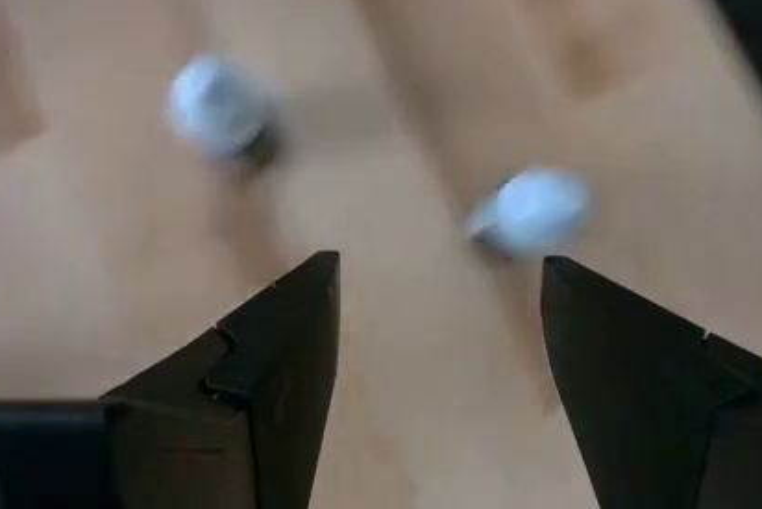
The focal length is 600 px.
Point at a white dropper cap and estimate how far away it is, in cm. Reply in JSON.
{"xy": [219, 108], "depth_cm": 11.6}
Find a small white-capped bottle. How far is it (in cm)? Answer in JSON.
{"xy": [531, 219], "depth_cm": 11.8}
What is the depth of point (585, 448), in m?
0.09
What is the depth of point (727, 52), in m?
0.17
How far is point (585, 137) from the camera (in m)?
0.16
